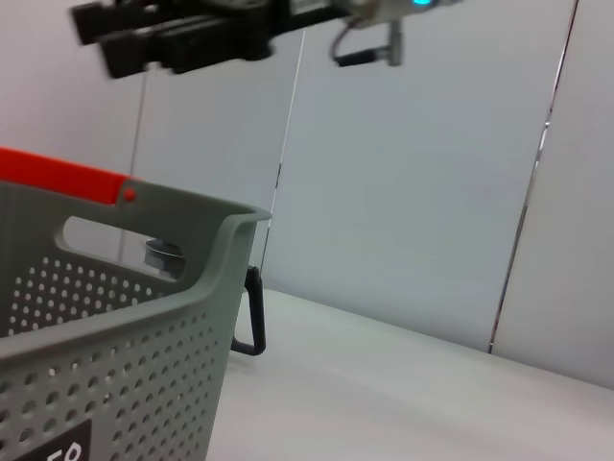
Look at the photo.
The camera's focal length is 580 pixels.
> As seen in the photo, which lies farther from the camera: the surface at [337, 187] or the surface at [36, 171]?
the surface at [337, 187]
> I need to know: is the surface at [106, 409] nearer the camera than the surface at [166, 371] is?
yes
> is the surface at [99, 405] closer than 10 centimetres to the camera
no
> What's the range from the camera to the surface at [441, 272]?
87.4 centimetres
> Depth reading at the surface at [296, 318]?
82.6 centimetres
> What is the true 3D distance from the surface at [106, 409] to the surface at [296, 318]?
59.4 centimetres
